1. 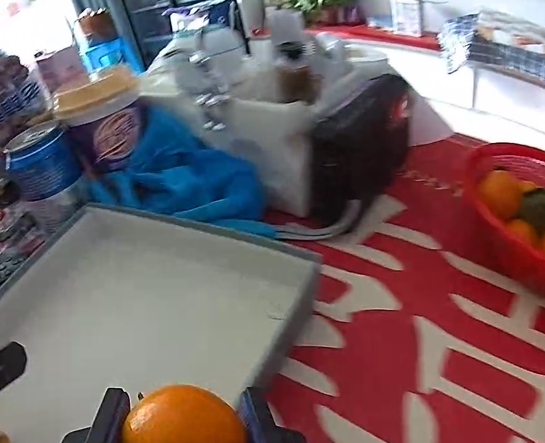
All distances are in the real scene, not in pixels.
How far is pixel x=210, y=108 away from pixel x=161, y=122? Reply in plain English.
The distance of pixel x=210, y=108 from pixel x=161, y=122 is about 5.8 cm.
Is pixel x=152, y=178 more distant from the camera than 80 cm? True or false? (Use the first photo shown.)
False
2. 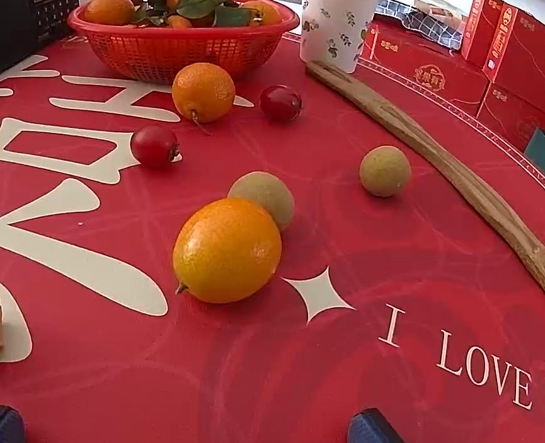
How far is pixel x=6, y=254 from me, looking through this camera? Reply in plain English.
The camera depth at pixel x=6, y=254 is 13.3 cm.
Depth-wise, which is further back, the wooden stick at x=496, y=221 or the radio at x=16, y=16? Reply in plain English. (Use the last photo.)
Out of the wooden stick at x=496, y=221 and the radio at x=16, y=16, the one further from the camera is the radio.
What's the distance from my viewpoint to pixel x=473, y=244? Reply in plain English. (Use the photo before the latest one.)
The camera's distance to pixel x=473, y=244 comes out to 28.2 cm.
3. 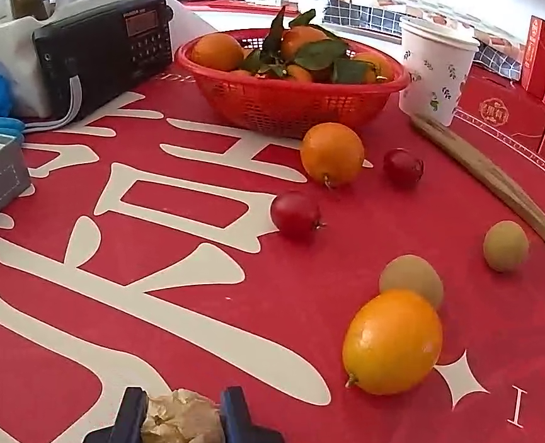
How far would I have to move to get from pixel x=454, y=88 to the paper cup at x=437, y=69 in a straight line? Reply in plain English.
Straight-line distance, pixel x=454, y=88 to the paper cup at x=437, y=69: 2.4 cm.
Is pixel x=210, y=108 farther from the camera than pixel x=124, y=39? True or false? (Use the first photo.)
False
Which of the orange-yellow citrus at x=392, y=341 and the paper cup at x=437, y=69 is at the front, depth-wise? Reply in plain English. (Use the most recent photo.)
Comparing the orange-yellow citrus at x=392, y=341 and the paper cup at x=437, y=69, the smaller distance from the camera belongs to the orange-yellow citrus.
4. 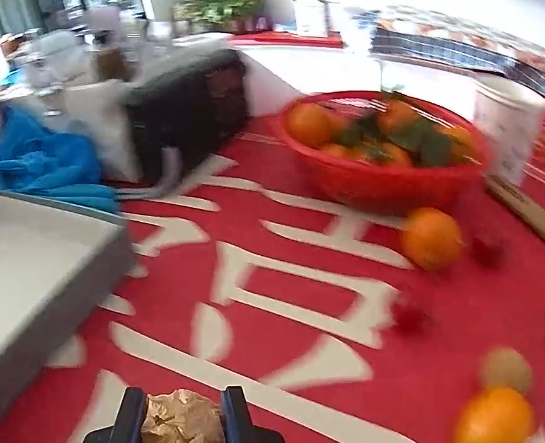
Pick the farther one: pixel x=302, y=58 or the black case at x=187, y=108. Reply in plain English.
Between pixel x=302, y=58 and the black case at x=187, y=108, the object deeper in the scene is pixel x=302, y=58.
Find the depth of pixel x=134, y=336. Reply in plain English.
The camera is separated from pixel x=134, y=336 by 19.4 cm.
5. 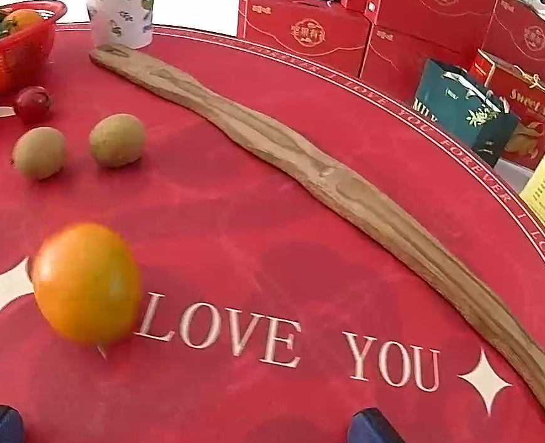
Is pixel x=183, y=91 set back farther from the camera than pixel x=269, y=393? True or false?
True
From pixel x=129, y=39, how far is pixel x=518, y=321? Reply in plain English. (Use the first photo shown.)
Pixel x=129, y=39 and pixel x=518, y=321 sit about 261.6 cm from each other.
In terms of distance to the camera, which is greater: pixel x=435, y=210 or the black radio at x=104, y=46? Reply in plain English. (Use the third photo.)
Given pixel x=435, y=210 and the black radio at x=104, y=46, the farther one from the lens is the black radio at x=104, y=46.
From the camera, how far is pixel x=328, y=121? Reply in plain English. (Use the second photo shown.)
The camera's distance to pixel x=328, y=121 comes out to 25.1 cm.
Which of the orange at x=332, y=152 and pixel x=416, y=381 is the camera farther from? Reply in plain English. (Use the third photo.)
Of the orange at x=332, y=152 and pixel x=416, y=381, the one farther from the camera is the orange at x=332, y=152.
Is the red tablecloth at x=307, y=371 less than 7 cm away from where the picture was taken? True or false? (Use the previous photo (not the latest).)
False
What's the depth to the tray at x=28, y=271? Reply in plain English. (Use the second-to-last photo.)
From the lens, the tray at x=28, y=271 is about 23.9 cm away.
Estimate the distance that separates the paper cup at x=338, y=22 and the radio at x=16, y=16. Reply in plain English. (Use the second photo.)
Between the paper cup at x=338, y=22 and the radio at x=16, y=16, the distance is 27.2 cm.
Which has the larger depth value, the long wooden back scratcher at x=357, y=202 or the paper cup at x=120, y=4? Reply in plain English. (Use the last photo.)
Ranking the long wooden back scratcher at x=357, y=202 and the paper cup at x=120, y=4 by depth, the farther comes out as the paper cup.
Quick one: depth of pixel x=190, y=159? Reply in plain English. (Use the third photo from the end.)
From the lens, pixel x=190, y=159 is about 24.0 cm away.
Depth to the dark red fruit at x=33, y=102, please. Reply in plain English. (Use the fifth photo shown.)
The camera is separated from the dark red fruit at x=33, y=102 by 19.2 cm.
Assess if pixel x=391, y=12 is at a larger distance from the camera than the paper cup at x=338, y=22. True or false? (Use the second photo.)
True
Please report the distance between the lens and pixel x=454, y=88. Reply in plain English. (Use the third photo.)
The camera is separated from pixel x=454, y=88 by 29.3 cm.
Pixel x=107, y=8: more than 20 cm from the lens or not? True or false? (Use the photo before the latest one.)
True
